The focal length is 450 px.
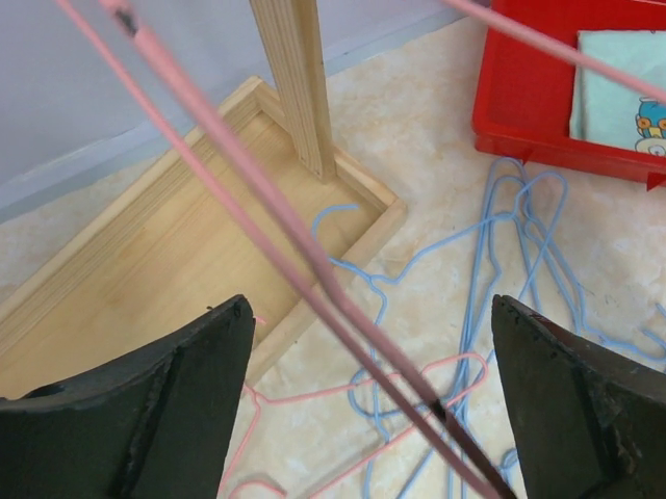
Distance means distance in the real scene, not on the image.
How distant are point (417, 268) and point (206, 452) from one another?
0.408 m

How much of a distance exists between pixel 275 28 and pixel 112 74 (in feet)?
0.941

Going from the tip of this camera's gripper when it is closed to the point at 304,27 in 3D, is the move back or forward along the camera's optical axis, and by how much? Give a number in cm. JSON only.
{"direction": "forward", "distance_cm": 12.1}

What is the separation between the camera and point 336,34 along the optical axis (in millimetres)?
556

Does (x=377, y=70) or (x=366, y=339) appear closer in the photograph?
(x=366, y=339)

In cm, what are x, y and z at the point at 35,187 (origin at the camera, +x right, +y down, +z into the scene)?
(-35.4, -7.4, 56.5)

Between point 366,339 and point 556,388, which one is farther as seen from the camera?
point 366,339

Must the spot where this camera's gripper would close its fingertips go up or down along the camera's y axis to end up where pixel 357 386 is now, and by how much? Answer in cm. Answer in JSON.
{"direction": "down", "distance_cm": 12.5}

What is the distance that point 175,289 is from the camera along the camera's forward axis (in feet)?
1.689

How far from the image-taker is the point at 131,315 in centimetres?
51.2

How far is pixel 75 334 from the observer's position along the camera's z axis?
0.513 m

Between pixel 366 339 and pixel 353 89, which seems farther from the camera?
pixel 353 89

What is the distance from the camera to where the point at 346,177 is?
49.6 cm

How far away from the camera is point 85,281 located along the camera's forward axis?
52.4 cm

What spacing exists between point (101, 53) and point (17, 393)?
365 millimetres

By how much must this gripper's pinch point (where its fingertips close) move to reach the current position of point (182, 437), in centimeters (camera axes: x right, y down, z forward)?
(-4.5, 2.0, -5.1)

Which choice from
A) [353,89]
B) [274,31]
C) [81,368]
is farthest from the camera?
[353,89]

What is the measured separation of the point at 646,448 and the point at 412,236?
451 mm

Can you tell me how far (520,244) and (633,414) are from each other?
1.504ft

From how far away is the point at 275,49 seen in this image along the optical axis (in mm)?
307

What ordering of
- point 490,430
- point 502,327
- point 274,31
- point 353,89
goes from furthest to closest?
point 353,89 → point 490,430 → point 274,31 → point 502,327

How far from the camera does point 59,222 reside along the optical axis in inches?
21.77

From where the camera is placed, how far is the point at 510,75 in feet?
1.763

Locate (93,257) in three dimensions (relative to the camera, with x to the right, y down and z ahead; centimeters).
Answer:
(-25.9, 0.8, 50.8)

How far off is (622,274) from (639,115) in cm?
18.9

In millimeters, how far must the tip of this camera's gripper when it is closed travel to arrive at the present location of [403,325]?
348

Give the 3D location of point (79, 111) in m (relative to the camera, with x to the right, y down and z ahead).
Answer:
(-0.276, -0.151, 0.513)
